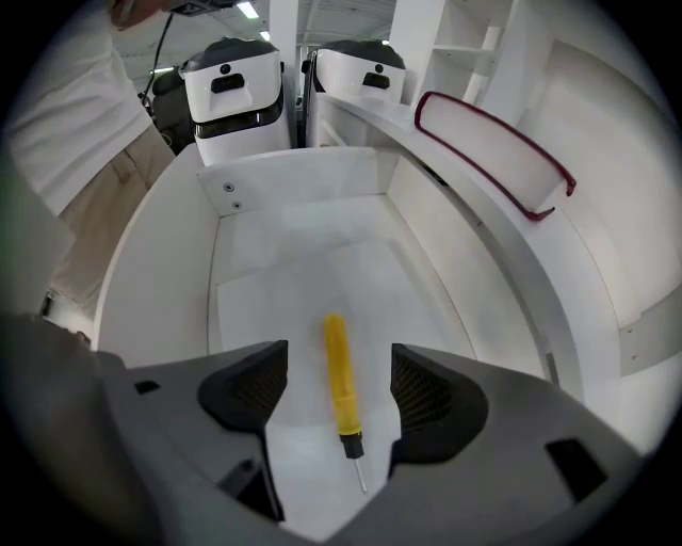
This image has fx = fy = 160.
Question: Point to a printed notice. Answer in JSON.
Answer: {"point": null}

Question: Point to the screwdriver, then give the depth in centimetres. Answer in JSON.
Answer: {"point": [338, 368], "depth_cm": 11}

